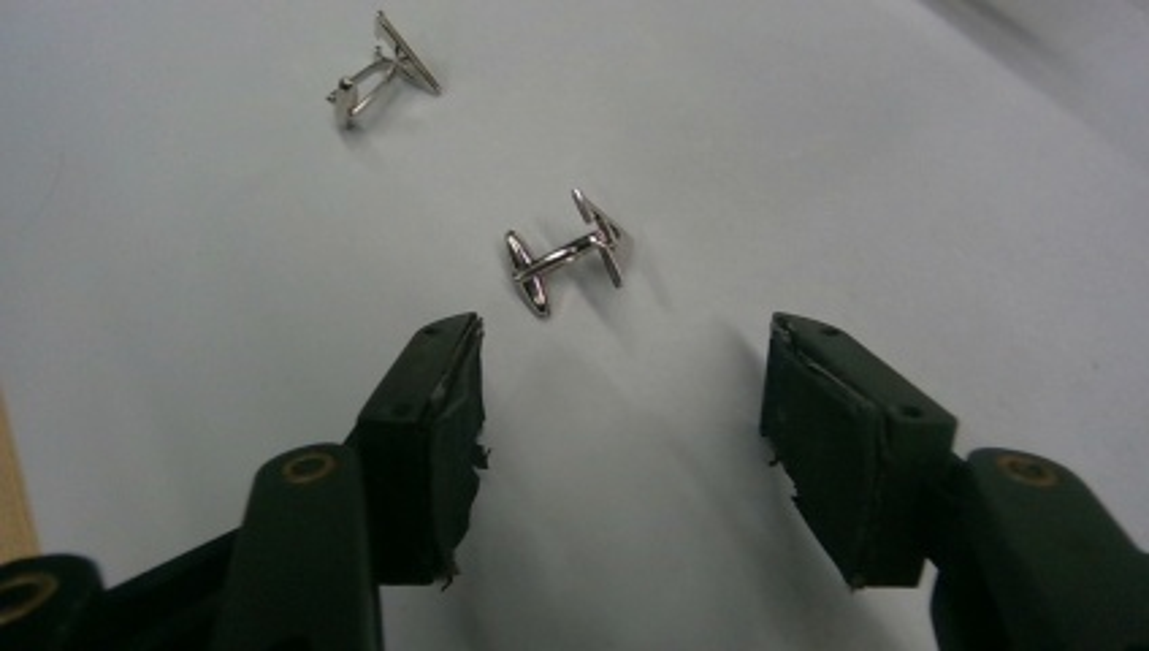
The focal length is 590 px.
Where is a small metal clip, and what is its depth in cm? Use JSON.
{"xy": [405, 66], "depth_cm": 14.1}
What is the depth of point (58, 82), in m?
0.154
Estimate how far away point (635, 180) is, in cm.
13.0
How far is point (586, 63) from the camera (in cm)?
14.2
